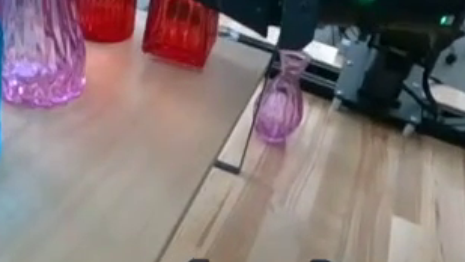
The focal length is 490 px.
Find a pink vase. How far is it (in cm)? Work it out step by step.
Pixel: (280, 103)
Edges: (264, 92), (302, 101)
Size in pixels = sqrt((302 - 264)**2 + (101 - 92)**2) = 39 px
Actual size ~ 4.7 cm
Depth = focal length * actual size / size in pixels = 490 * 4.7 / 39 = 59.1 cm
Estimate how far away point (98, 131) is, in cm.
32.0
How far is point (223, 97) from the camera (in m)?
0.38
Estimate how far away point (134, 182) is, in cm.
29.3
